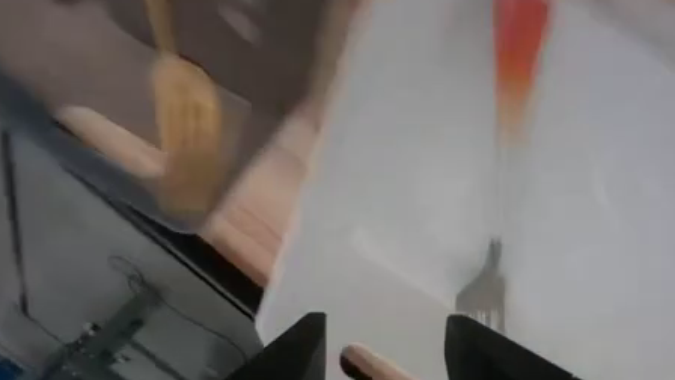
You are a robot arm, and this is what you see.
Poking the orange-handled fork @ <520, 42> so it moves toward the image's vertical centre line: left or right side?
Right
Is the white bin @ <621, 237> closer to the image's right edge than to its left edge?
Yes
